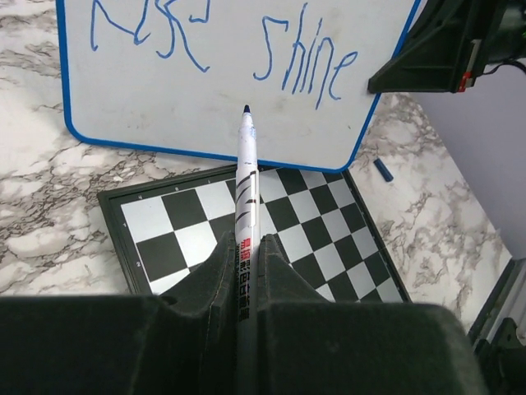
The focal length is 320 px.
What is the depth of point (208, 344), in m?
0.053
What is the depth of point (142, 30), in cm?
26.2
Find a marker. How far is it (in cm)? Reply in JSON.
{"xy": [247, 174], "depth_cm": 13.6}
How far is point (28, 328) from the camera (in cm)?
3.3
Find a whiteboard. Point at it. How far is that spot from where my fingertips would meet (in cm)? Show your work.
Where the fingertips would meet: at (251, 242), depth ≈ 14.9 cm
Whiteboard: at (161, 74), depth ≈ 28.4 cm
Ahead = object depth - fingertip depth = 28.4 - 14.9 = 13.5 cm
Right of the fingertips ≈ -8.6 cm
Down from the fingertips ≈ -13.1 cm
Distance = √(ahead² + right² + down²) = √(13.5² + (-8.6)² + (-13.1)²) = 20.7 cm
